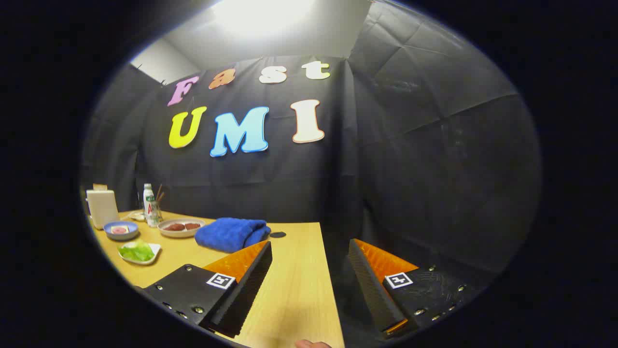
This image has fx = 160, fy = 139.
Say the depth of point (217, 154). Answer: 23.0 inches.
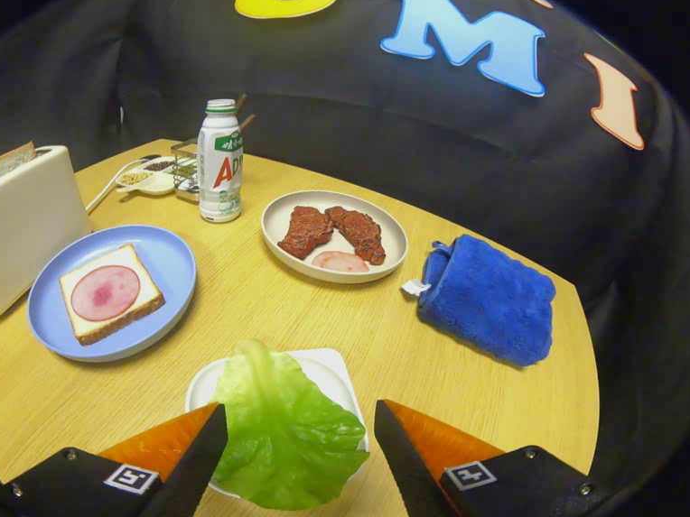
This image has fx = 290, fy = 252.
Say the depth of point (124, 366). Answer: 7.6 inches.
